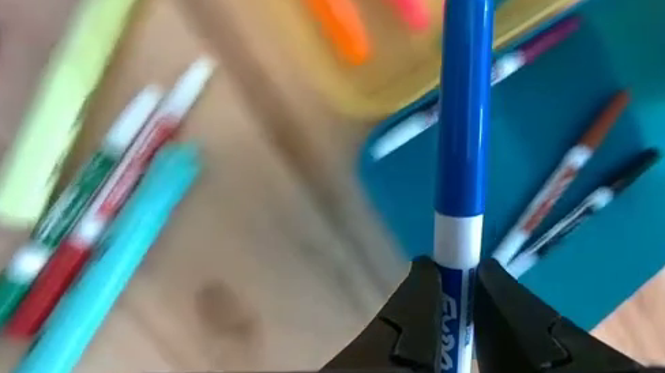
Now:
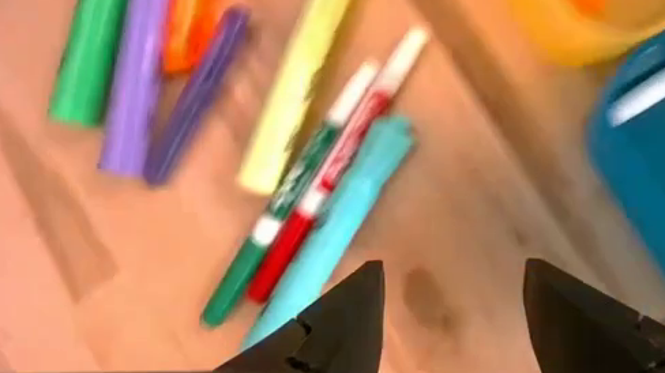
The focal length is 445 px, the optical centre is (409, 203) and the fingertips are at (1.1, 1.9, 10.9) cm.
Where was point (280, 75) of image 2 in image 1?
[41, 99]
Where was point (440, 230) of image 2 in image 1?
[233, 249]
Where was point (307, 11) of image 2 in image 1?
[72, 28]
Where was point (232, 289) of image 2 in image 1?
out of view
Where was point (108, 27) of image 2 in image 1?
out of view
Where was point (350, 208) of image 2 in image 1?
[136, 235]
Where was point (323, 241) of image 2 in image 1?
[107, 267]
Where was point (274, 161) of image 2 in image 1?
[37, 191]
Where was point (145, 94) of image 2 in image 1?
out of view
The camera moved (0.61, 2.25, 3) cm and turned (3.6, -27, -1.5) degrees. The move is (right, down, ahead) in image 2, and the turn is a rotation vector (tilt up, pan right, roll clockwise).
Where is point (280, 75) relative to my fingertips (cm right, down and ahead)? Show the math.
In image 1: (41, 99)
Lens distortion: small
Without the rotation = (41, 99) rotated by (-3.6, 27, 1.5) degrees = (313, 142)
Disparity in y = 142 - 75 = 67 px
Pixels from centre = 142 - 203 = -61 px
Depth = (focal length * move down - pixels from centre * move ahead) / disparity = (445 * 2.25 - (-61) * 3) / 67 = (1001.25 - (-183)) / 67 = 1184.25 / 67 = 17.7 cm
Right of the camera = (x - centre x) * depth / focal length = (280 - 409) * 17.7 / 445 = -5.1 cm
Down from the camera = (y - centre y) * depth / focal length = (75 - 203) * 17.7 / 445 = -5.1 cm
Offset = (right, down, depth) - fingertips = (-5.1, -5.1, 17.7) - (1.1, 1.9, 10.9) = (-6.2, -7.0, 6.8) cm
Would the fingertips close on that exact spot? no
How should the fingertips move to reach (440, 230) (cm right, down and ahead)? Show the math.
In image 1: (233, 249)
Lens distortion: small
Without the rotation = (233, 249) rotated by (-3.6, 27, 1.5) degrees = (449, 272)
Disparity in y = 272 - 230 = 42 px
Pixels from centre = 272 - 203 = 69 px
Depth = (focal length * move down - pixels from centre * move ahead) / disparity = (445 * 2.25 - 69 * 3) / 42 = (1001.25 - 207) / 42 = 794.25 / 42 = 18.9 cm
Right of the camera = (x - centre x) * depth / focal length = (440 - 409) * 18.9 / 445 = 1.3 cm
Down from the camera = (y - centre y) * depth / focal length = (230 - 203) * 18.9 / 445 = 1.1 cm
Offset = (right, down, depth) - fingertips = (1.3, 1.1, 18.9) - (1.1, 1.9, 10.9) = (0.2, -0.8, 8.0) cm
Would the fingertips close on that exact spot? no
